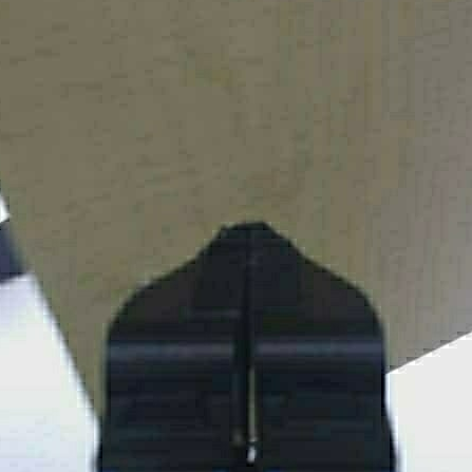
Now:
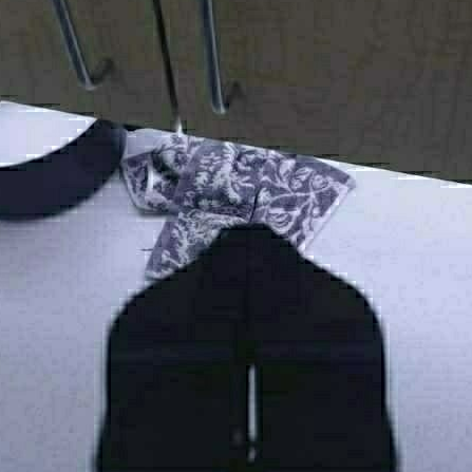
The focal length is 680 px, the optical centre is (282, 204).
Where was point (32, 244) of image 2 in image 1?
out of view
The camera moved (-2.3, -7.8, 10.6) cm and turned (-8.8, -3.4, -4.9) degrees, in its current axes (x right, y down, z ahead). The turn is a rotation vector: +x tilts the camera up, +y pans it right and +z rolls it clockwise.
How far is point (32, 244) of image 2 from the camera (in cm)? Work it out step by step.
Match in image 1: out of view, so can't triangulate
Depth by eye: about 74.5 cm
